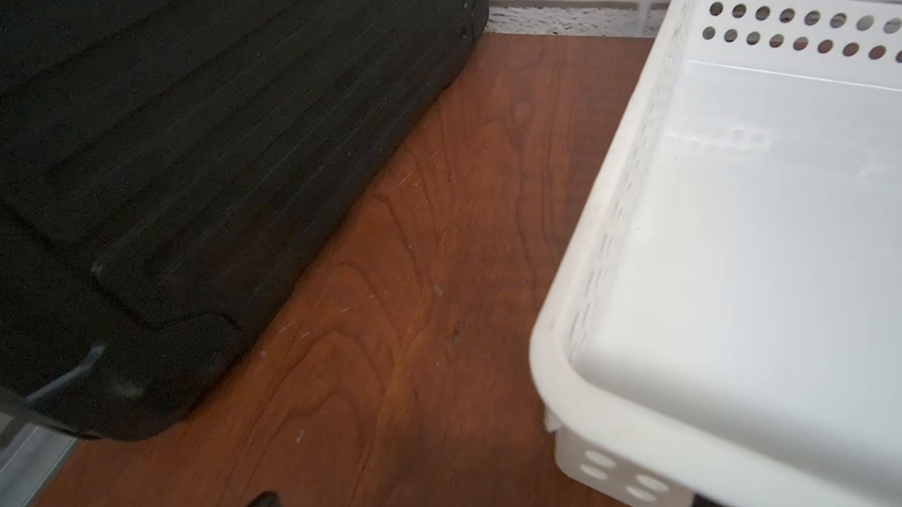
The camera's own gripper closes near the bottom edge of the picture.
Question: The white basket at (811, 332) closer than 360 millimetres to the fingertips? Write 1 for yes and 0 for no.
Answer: 1

